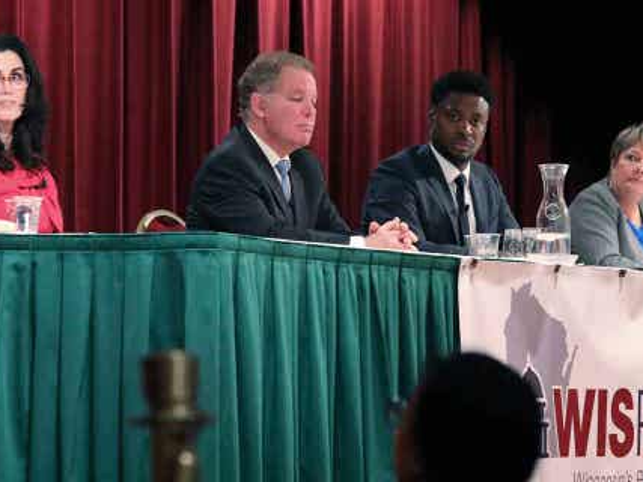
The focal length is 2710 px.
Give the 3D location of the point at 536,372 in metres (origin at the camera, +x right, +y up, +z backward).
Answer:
(0.56, -0.34, -6.98)

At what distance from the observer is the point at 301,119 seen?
805 cm

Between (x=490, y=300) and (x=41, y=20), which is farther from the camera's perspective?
(x=41, y=20)

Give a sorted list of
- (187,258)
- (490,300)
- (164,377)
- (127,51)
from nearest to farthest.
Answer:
(164,377), (187,258), (490,300), (127,51)

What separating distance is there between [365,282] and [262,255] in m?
0.59

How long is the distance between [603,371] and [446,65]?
22.3 feet

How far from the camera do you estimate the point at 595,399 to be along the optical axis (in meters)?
7.28

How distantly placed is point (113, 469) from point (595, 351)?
218 centimetres

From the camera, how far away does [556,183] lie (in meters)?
7.95

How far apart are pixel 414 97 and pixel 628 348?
604 cm

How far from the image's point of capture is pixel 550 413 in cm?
696

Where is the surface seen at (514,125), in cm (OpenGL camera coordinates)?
(106, 63, -1485)

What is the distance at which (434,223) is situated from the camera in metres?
9.08

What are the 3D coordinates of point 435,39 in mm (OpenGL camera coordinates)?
(590, 1037, -13951)

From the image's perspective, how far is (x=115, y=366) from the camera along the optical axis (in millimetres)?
5548

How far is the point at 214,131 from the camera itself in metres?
11.3

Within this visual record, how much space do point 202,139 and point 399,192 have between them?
2.44 metres

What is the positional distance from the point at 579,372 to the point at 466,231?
197 cm

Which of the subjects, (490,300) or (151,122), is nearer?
(490,300)

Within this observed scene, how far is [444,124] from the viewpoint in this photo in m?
9.36

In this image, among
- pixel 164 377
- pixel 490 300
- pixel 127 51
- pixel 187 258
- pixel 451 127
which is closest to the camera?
pixel 164 377

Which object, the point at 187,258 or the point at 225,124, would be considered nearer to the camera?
the point at 187,258

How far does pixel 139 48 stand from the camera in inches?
433
